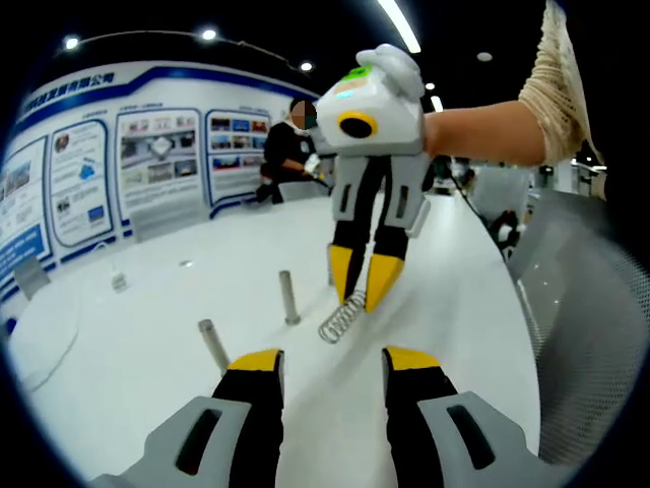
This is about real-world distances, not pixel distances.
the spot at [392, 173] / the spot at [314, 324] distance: 16 centimetres
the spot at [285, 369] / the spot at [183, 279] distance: 29 centimetres
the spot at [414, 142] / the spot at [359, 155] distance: 5 centimetres
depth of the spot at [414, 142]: 13 centimetres
